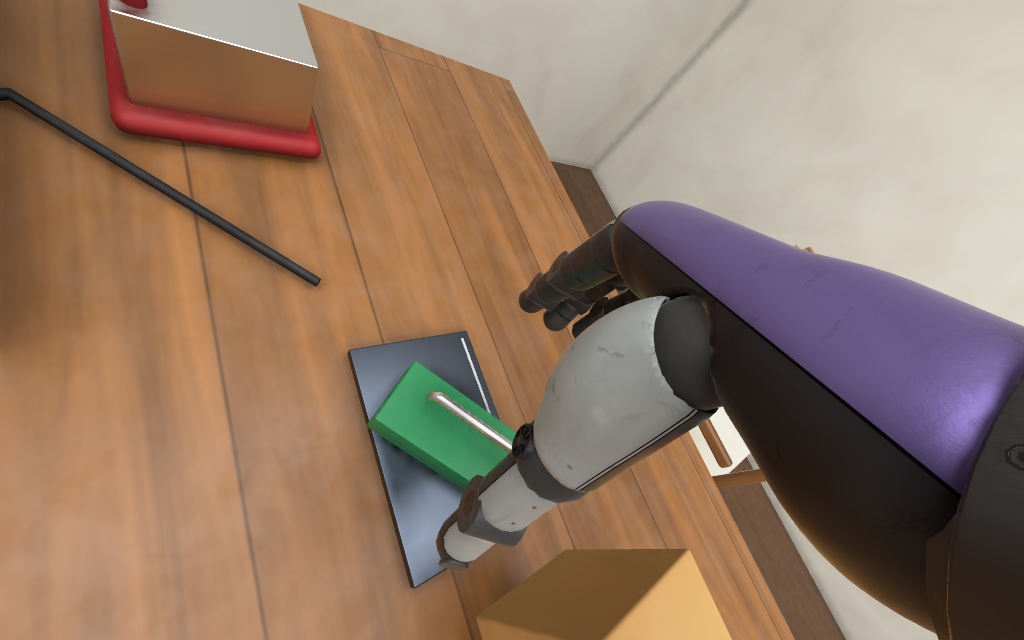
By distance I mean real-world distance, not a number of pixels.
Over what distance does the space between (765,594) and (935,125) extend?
1826 millimetres

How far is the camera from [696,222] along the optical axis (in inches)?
5.76

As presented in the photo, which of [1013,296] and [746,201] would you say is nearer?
[1013,296]

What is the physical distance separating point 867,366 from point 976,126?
2098 mm

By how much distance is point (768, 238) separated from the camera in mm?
122

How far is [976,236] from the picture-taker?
134.6cm

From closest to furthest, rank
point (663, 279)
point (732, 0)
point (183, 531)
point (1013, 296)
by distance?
point (663, 279), point (183, 531), point (1013, 296), point (732, 0)

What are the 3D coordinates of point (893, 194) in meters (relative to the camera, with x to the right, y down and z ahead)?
(1.501, -0.494, 1.490)

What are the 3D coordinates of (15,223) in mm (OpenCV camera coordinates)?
(-382, -74, 291)

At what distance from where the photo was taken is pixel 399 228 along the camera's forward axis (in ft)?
1.61

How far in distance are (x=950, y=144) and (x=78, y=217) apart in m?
2.27

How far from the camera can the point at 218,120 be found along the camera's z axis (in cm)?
39.4

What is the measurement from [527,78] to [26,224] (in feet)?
5.92

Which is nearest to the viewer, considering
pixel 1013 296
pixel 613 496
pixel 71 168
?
pixel 71 168

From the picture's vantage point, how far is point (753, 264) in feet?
0.36

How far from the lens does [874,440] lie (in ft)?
0.23

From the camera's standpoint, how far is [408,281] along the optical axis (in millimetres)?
462

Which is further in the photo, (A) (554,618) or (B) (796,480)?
(A) (554,618)

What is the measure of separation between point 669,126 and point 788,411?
246.1 centimetres

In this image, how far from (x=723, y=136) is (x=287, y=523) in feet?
7.62

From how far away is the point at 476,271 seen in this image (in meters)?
0.53

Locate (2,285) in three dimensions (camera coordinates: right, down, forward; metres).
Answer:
(-0.366, -0.025, 0.272)

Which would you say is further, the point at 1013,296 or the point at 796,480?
the point at 1013,296
